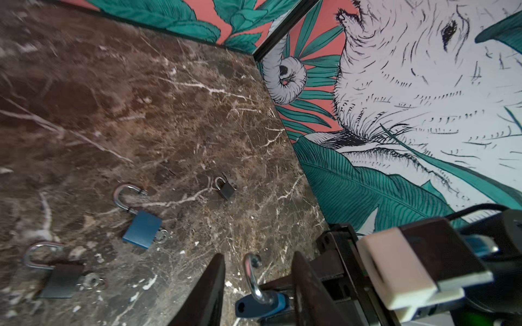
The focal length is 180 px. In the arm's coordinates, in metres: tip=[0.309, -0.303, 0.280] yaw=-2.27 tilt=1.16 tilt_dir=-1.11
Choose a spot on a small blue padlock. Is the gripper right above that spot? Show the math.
Small blue padlock: pixel (144, 232)
Going straight down, the gripper lands at: (128, 270)
Gap right in the picture: about 0.004 m
Gap up in the picture: about 0.046 m
Picture right, in the arm's axes = (cos(yaw), sin(yaw)) = (cos(-2.27), sin(-2.27)) = (-0.644, -0.765)
Picture up, in the arm's axes = (-sin(yaw), cos(yaw)) = (0.765, -0.644)
Move = gap right * picture right + gap up * picture up = 0.004 * (-0.644, -0.765) + 0.046 * (0.765, -0.644) = (0.033, -0.033) m
Goal = tip + move = (0.309, -0.303) + (0.033, -0.033) = (0.342, -0.336) m
Length of the move = sqrt(0.033^2 + (-0.033)^2) = 0.047 m
Lined up (within 0.02 m)? 0.047 >= 0.02, so no
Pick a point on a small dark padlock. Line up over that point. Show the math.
Small dark padlock: pixel (225, 189)
Going straight down, the gripper lands at: (128, 270)
Gap right in the picture: about 0.142 m
Gap up in the picture: about 0.147 m
Picture right, in the arm's axes = (cos(yaw), sin(yaw)) = (cos(-2.27), sin(-2.27)) = (-0.644, -0.765)
Picture up, in the arm's axes = (-sin(yaw), cos(yaw)) = (0.765, -0.644)
Move = gap right * picture right + gap up * picture up = 0.142 * (-0.644, -0.765) + 0.147 * (0.765, -0.644) = (0.021, -0.203) m
Goal = tip + move = (0.309, -0.303) + (0.021, -0.203) = (0.330, -0.506) m
Length of the move = sqrt(0.021^2 + (-0.203)^2) = 0.204 m
Lined up before the move (within 0.02 m)? 0.204 >= 0.02, so no
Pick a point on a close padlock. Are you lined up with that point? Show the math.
Close padlock: pixel (66, 277)
Going straight down, the gripper lands at: (128, 270)
Gap right in the picture: about -0.064 m
Gap up in the picture: about -0.007 m
Picture right, in the arm's axes = (cos(yaw), sin(yaw)) = (cos(-2.27), sin(-2.27)) = (-0.644, -0.765)
Picture up, in the arm's axes = (-sin(yaw), cos(yaw)) = (0.765, -0.644)
Move = gap right * picture right + gap up * picture up = -0.064 * (-0.644, -0.765) + (-0.007) * (0.765, -0.644) = (0.036, 0.053) m
Goal = tip + move = (0.309, -0.303) + (0.036, 0.053) = (0.345, -0.250) m
Length of the move = sqrt(0.036^2 + 0.053^2) = 0.064 m
Lined up (within 0.02 m)? 0.064 >= 0.02, so no
